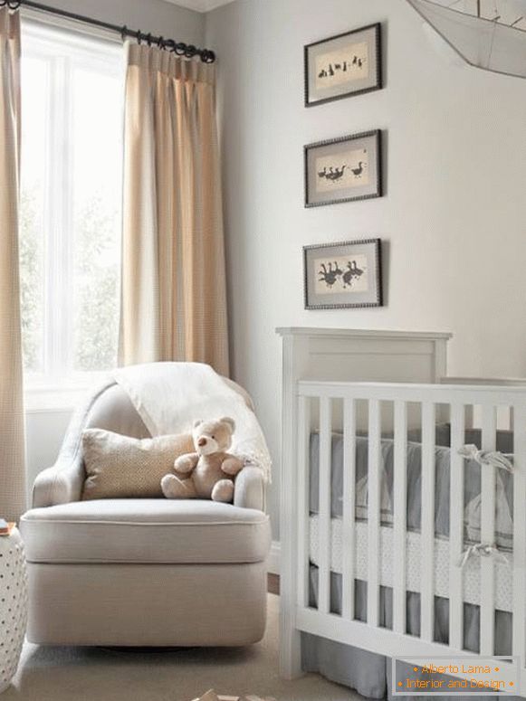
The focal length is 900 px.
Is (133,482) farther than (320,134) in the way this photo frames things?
No

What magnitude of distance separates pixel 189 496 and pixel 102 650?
53 cm

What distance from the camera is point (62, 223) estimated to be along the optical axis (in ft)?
12.1

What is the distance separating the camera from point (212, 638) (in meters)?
2.57

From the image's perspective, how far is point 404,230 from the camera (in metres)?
3.34

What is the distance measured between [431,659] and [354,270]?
1.70 m

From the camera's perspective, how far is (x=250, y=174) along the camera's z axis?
394 cm

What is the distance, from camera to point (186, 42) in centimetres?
404

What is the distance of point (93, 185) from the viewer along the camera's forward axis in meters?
3.80

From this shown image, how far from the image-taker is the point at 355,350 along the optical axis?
264cm

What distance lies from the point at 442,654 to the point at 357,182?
1.93 m

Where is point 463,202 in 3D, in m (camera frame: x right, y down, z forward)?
(0.70, -0.52, 3.15)

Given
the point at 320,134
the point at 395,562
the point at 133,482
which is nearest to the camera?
the point at 395,562

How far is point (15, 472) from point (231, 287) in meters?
1.29

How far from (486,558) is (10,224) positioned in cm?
214

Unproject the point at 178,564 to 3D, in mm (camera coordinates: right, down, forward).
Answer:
(-239, 610, 2562)

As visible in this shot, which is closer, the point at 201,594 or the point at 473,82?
the point at 201,594

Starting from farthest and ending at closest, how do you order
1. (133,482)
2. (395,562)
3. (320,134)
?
(320,134) > (133,482) > (395,562)

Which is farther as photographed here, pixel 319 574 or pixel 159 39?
pixel 159 39

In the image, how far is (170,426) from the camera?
10.3ft

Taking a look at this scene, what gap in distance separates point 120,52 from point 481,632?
2.80 metres

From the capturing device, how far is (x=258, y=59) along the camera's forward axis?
12.8ft

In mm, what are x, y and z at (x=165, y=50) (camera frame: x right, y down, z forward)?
(-421, -1294, 3881)
